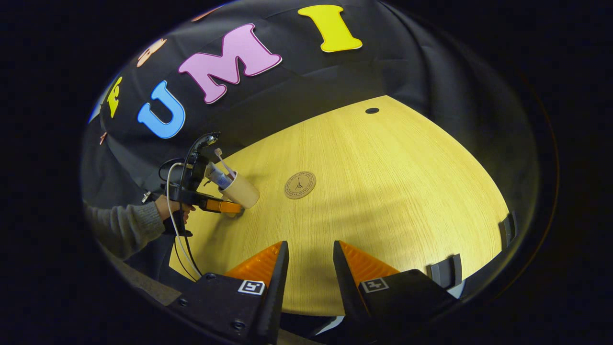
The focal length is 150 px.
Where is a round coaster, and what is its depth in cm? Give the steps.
Location: (300, 182)
Edge pixels: (285, 194), (314, 175)
Span in the image = sqrt((314 - 285)^2 + (194 - 175)^2) = 35 px
Real span: about 9.3 cm
Distance from the camera = focal length * real span / span in the image = 150 * 9.3 / 35 = 39.9 cm
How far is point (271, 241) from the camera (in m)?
0.308
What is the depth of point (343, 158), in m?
0.394
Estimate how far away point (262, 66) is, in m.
0.413
